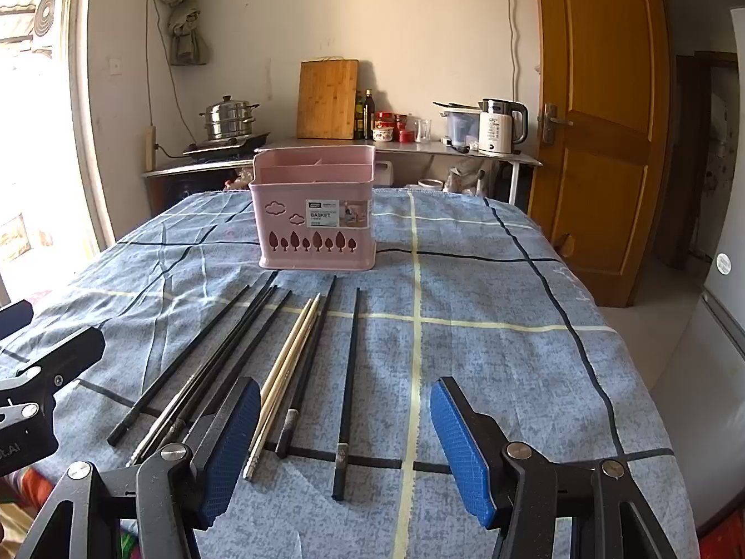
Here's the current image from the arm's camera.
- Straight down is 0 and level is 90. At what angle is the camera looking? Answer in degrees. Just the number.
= 61
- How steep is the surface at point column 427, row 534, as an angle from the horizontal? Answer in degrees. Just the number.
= 0
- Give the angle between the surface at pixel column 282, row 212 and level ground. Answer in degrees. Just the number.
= 88
